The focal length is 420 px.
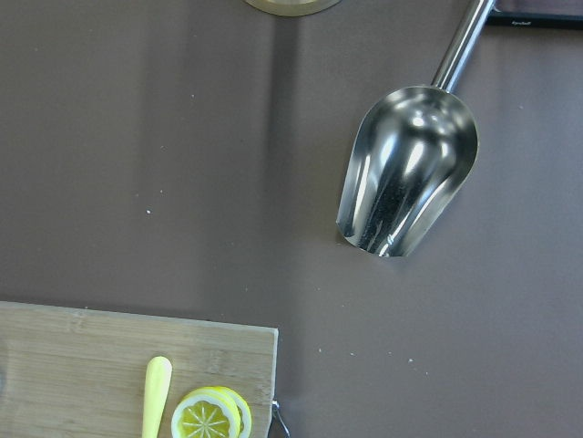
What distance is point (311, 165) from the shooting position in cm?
39.4

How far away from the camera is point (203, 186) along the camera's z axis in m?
0.402

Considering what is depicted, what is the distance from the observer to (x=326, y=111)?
0.395 m

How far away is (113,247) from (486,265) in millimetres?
348

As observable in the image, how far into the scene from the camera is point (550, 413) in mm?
366

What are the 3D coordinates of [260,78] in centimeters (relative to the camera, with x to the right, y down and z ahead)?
(-3.1, -13.2, 40.1)

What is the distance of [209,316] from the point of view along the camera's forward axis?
0.396m

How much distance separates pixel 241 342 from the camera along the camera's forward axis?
1.236 feet

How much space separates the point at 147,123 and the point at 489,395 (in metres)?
0.403

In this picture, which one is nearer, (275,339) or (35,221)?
(275,339)

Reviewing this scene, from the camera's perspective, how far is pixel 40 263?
1.354ft

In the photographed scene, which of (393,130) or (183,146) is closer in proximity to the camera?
(393,130)

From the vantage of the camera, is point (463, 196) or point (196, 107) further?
point (196, 107)

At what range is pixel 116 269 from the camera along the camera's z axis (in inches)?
15.97

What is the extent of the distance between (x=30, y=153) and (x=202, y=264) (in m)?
0.207

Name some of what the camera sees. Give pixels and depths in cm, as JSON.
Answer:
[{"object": "metal scoop", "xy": [409, 174], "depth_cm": 36.0}]

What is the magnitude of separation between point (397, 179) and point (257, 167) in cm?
13.0

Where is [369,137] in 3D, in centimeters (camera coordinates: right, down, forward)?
(6.5, -6.8, 35.5)
